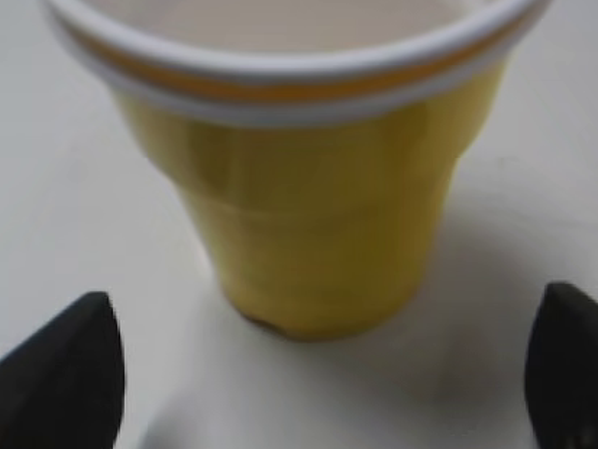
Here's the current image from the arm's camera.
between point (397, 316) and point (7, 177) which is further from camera Farther: point (7, 177)
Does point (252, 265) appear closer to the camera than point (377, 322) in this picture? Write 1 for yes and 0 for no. 1
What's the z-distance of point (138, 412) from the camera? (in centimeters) 13.8 centimetres.
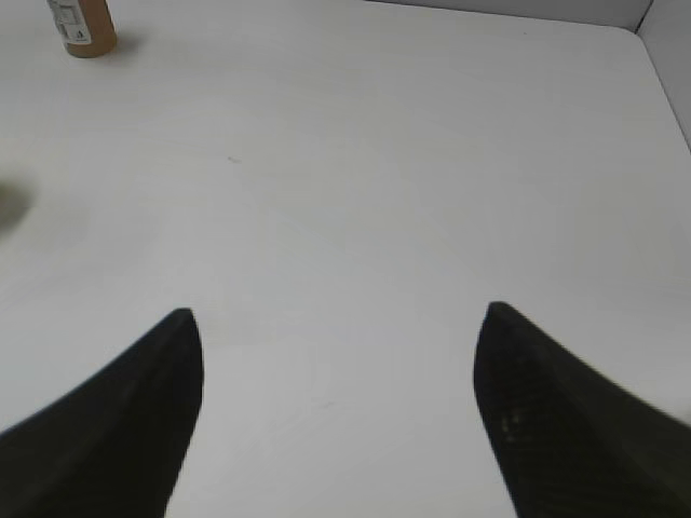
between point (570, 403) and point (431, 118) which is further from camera Farther: point (431, 118)
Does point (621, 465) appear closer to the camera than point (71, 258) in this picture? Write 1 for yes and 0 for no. 1
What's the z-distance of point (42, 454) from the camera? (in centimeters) 6.6 centimetres.
